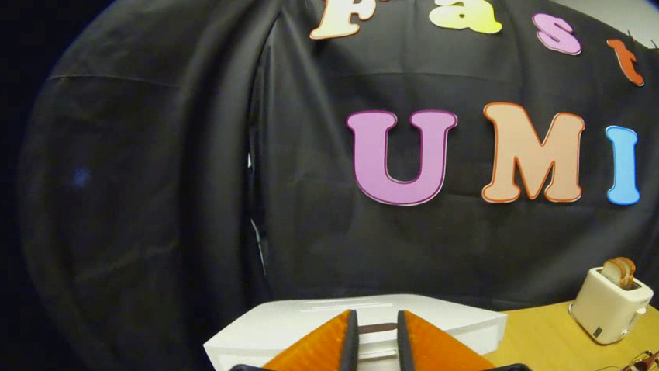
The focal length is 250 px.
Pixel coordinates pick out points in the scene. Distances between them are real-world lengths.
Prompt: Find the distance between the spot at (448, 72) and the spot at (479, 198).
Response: 15.6 inches

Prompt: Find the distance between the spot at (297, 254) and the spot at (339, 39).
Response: 30.3 inches

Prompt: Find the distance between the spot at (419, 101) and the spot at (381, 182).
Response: 10.6 inches

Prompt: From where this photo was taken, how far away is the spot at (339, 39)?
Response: 26.6 inches

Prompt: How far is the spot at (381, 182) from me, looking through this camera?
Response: 25.2 inches

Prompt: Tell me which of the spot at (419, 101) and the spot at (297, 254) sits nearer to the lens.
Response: the spot at (419, 101)

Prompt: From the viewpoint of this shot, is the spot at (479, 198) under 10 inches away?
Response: no

